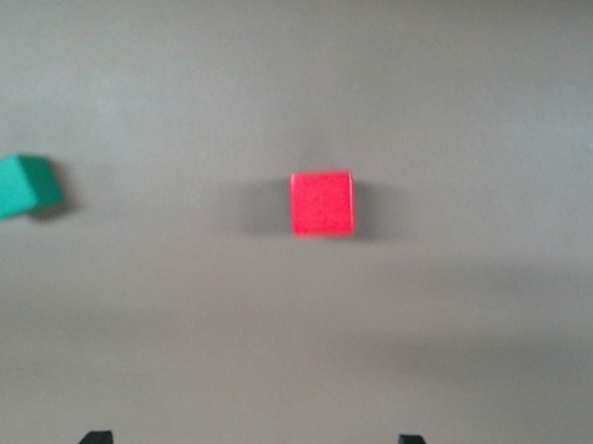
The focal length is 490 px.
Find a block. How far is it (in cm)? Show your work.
Position in the image: (19, 185)
Opposite edges: (6, 157), (28, 212)
Apparent span = √((28 - 6)² + (212 - 157)²) = 59 px
Actual span ≈ 5.3 cm
Depth = focal length × actual span / apparent span = 490 × 5.3 / 59 = 44.0 cm
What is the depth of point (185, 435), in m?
0.54
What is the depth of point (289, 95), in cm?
46.1
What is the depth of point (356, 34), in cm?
44.7
